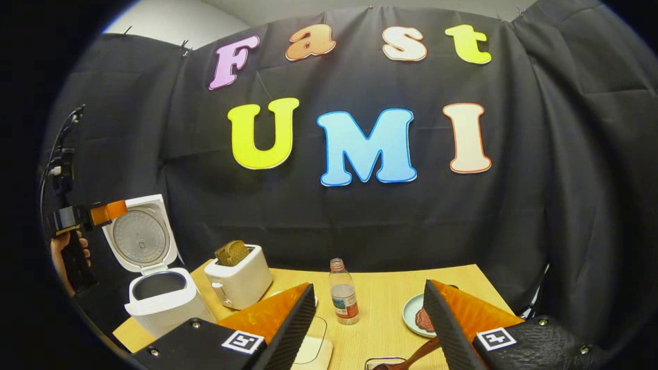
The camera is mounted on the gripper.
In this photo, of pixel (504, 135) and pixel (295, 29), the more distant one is pixel (295, 29).
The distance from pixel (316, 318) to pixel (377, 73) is 97.3 centimetres.
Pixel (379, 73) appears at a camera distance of 75.9 centimetres.
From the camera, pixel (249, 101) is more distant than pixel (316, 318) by 34.5 centimetres.
